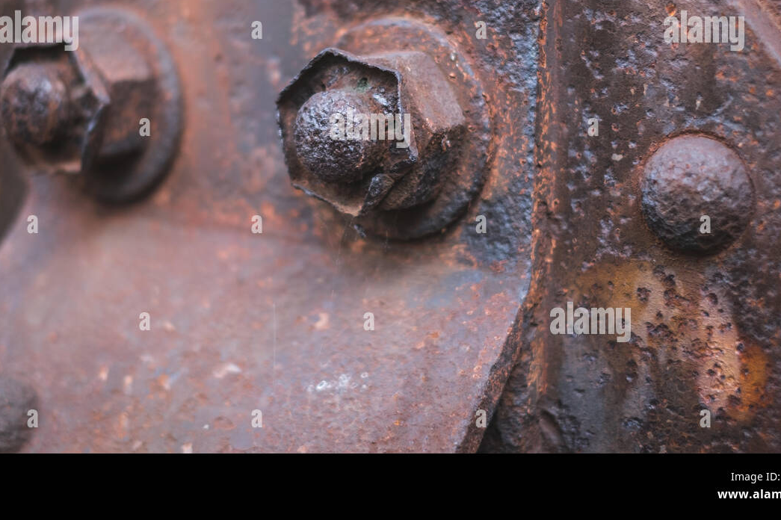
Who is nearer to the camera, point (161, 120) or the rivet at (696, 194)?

rivet at (696, 194)

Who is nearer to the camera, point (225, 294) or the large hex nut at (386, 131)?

large hex nut at (386, 131)

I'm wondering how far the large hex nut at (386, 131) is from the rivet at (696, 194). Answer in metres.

0.085

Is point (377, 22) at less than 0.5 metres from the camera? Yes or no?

yes

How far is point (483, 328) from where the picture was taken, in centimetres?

32.9

